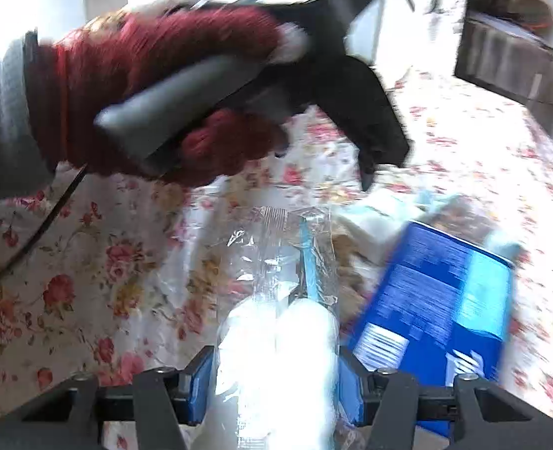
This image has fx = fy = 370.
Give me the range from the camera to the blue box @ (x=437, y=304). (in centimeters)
20.2

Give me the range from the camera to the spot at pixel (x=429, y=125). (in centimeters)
52.8

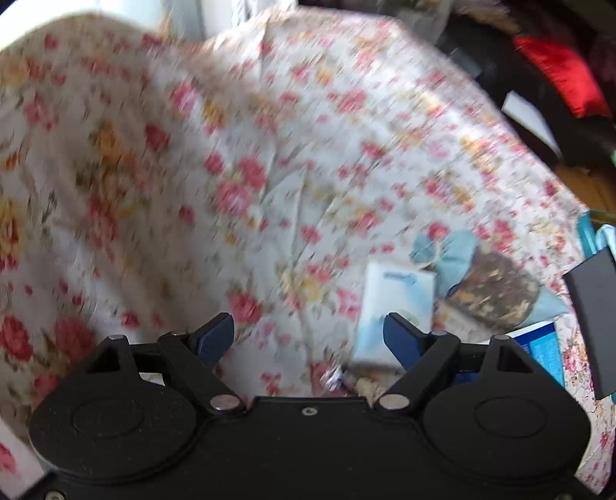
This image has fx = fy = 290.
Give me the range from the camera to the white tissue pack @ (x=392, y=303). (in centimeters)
17.9

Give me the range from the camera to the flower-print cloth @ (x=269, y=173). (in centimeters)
21.8

